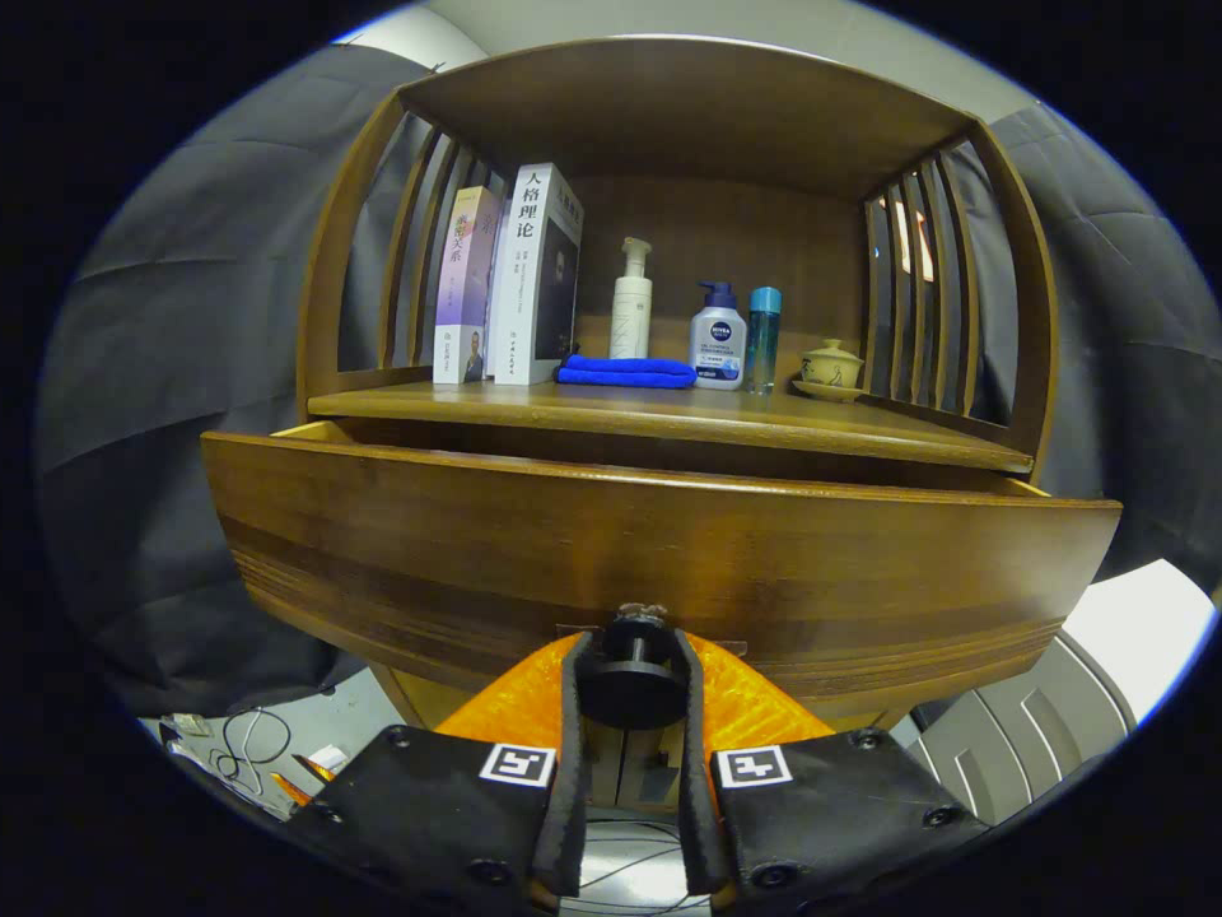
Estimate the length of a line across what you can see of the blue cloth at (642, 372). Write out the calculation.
True size ≈ 13.4 cm
Endpoints: (561, 368), (695, 376)
Size in pixels = sqrt((695 - 561)^2 + (376 - 368)^2) = 134 px
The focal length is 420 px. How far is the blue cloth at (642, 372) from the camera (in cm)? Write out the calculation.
Depth = focal length * true size / size in pixels = 420 * 13.4 / 134 = 42.0 cm
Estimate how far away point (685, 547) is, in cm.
13.7
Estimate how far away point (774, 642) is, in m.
0.15
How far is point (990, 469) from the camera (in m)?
0.21
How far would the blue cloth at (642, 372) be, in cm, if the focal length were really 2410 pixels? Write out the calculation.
Depth = focal length * true size / size in pixels = 2410 * 13.4 / 134 = 241.0 cm
